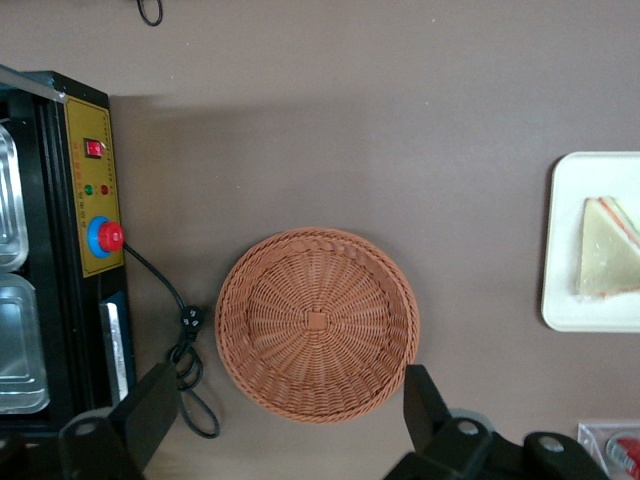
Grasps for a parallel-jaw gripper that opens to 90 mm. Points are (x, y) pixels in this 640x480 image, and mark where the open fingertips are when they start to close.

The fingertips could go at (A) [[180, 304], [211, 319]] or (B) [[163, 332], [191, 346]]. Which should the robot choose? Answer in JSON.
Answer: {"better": "A", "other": "blocked"}

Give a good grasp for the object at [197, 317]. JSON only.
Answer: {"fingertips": [[177, 320], [205, 335]]}

